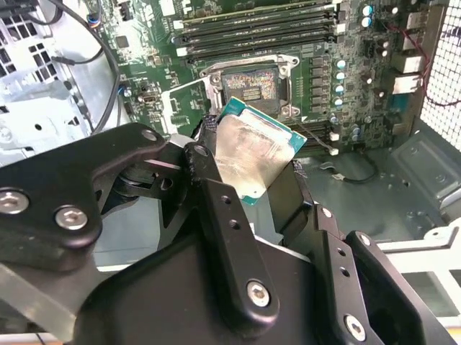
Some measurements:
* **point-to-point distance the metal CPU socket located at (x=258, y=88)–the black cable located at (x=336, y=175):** 130 millimeters
